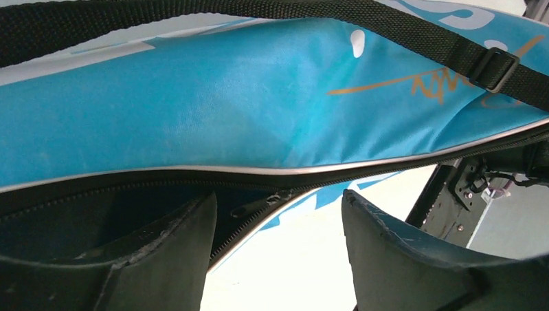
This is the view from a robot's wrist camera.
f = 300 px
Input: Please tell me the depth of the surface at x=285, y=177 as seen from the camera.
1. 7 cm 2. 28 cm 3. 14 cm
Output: 3. 14 cm
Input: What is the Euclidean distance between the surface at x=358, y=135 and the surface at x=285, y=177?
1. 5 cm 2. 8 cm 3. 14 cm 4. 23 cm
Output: 1. 5 cm
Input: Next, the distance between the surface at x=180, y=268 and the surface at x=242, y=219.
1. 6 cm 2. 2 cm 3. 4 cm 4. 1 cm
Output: 1. 6 cm
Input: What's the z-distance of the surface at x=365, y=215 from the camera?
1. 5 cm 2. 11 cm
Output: 2. 11 cm
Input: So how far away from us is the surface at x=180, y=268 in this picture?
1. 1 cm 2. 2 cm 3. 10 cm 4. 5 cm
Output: 3. 10 cm
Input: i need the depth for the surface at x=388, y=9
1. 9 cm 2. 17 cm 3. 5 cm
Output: 2. 17 cm
